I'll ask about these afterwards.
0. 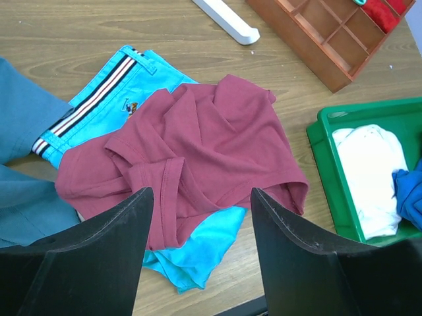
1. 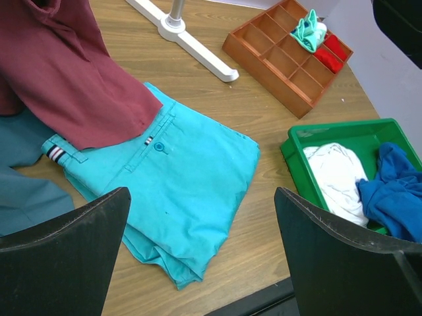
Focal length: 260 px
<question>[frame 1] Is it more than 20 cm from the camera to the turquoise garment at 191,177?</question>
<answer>yes</answer>
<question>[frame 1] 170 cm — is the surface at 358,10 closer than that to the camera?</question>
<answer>yes</answer>
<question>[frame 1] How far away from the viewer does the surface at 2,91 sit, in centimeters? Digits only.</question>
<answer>34.5</answer>
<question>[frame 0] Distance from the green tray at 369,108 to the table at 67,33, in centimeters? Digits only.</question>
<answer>52.3</answer>
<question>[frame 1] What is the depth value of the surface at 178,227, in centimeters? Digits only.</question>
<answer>38.1</answer>
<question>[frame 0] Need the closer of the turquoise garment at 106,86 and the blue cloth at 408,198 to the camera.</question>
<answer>turquoise garment</answer>
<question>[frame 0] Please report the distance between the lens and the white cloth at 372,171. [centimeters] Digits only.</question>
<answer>48.2</answer>
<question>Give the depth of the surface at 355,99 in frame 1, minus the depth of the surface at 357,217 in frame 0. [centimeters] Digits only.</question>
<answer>36.7</answer>
